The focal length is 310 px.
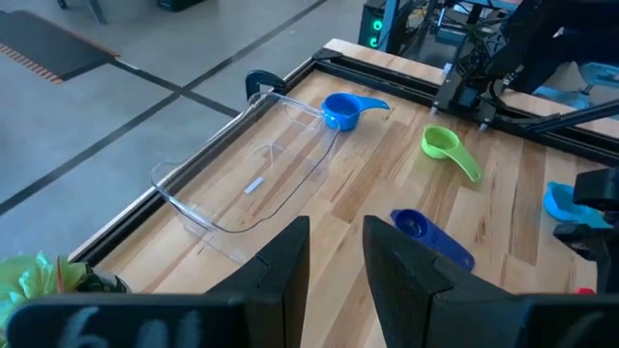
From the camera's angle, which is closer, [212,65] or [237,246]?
[237,246]

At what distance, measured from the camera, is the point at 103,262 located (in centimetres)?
43.4

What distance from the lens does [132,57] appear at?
259.1cm

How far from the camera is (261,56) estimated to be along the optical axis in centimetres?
271.0

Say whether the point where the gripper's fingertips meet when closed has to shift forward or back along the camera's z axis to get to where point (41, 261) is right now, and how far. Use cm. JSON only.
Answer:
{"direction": "forward", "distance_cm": 15.3}

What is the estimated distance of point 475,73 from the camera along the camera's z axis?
0.627 meters

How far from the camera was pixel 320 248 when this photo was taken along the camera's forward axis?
0.462 metres

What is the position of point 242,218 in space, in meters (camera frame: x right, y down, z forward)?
(-0.109, 0.066, 0.492)

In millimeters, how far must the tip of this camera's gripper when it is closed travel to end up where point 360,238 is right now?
381

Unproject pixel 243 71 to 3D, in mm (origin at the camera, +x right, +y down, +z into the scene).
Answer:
(-552, -854, 2528)

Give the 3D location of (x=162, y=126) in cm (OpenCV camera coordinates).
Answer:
(-95.7, -32.3, 199.7)

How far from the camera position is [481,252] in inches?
18.42

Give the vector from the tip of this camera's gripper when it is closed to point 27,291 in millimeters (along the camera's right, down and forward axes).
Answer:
(-233, 71, 134)

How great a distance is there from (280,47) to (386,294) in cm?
300.2

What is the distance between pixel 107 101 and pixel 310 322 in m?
2.366

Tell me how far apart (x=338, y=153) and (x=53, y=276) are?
0.454 meters

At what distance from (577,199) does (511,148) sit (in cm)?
33.9

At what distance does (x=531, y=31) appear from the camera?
1.700 feet

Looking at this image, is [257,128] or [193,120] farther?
[193,120]

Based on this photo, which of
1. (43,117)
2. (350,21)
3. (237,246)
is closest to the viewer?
(237,246)

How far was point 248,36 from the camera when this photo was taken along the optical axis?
2.954 meters

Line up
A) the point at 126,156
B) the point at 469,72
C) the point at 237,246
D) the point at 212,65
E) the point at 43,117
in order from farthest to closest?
the point at 212,65, the point at 43,117, the point at 126,156, the point at 469,72, the point at 237,246

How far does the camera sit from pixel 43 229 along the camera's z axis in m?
1.439

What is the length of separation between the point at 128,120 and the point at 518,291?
223.4 centimetres

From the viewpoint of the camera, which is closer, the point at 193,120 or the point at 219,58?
the point at 193,120

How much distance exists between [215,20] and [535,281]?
3453 millimetres

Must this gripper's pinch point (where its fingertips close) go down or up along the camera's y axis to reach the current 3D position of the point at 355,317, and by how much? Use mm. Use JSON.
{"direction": "down", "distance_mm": 161}
